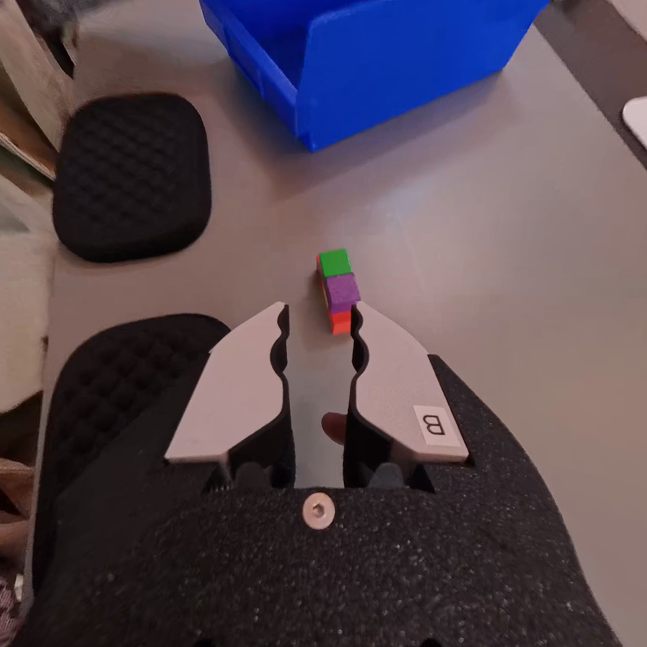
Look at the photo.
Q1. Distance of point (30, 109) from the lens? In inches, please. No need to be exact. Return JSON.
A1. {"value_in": 10}

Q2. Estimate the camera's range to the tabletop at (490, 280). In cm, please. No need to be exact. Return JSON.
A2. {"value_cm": 23}

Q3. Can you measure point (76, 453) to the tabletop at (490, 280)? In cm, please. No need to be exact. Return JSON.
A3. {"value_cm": 32}

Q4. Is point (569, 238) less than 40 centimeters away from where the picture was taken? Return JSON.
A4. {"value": true}

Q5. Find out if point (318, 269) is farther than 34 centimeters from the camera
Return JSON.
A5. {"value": false}

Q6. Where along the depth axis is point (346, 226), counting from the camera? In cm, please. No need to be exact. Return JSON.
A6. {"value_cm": 25}

